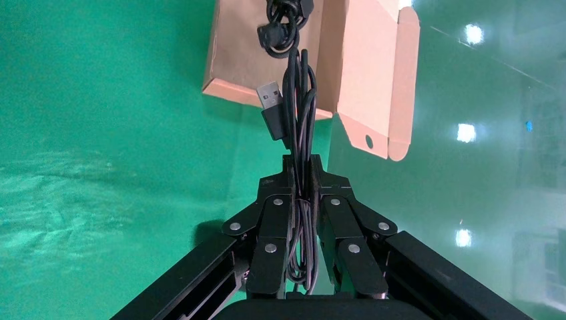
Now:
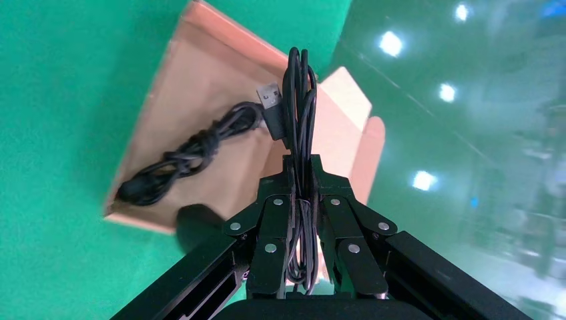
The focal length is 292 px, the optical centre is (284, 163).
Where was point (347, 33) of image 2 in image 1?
out of view
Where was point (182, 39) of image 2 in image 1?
out of view
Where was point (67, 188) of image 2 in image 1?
[171, 80]
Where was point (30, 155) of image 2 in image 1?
[142, 54]
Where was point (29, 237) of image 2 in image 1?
[154, 119]
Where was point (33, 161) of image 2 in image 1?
[144, 59]
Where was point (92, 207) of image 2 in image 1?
[192, 95]
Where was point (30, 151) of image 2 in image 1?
[141, 51]
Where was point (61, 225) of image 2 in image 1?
[173, 110]
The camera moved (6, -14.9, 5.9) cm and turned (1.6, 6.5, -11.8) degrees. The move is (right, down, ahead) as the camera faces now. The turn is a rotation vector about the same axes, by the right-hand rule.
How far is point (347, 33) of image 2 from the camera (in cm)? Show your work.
In image 1: out of view, so can't triangulate
Depth by eye ≈ 48.7 cm
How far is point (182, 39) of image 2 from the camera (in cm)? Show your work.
In image 1: out of view, so can't triangulate
Depth by eye ≈ 33.7 cm
